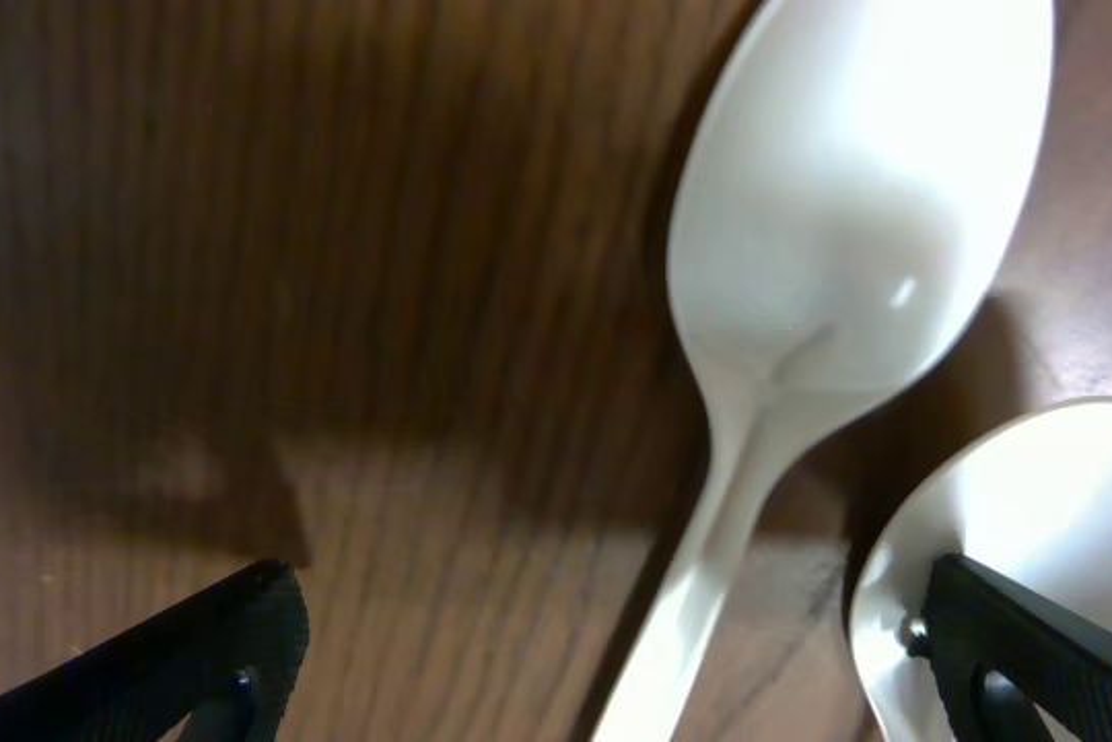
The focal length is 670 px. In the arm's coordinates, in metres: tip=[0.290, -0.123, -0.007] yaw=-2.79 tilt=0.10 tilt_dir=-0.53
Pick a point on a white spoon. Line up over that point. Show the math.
White spoon: at (857, 174)
Going straight down, the gripper lands at: (603, 578)
Offset right in the image ≈ 0.028 m
Offset up in the image ≈ 0.060 m
Image right, in the arm's axes = (cos(yaw), sin(yaw)) = (cos(-2.79), sin(-2.79)) = (-0.939, -0.344)
Image up, in the arm's axes = (-sin(yaw), cos(yaw)) = (0.344, -0.939)
Move = offset right · image right + offset up · image up = 0.028 · (-0.939, -0.344) + 0.060 · (0.344, -0.939) = (-0.006, -0.066) m
Goal = tip + move = (0.290, -0.123) + (-0.006, -0.066) = (0.284, -0.189) m
Distance to move = √((-0.006)² + (-0.066)²) = 0.066 m
Lined up to begin with (within 0.02 m)? 0.066 ≥ 0.02, so no
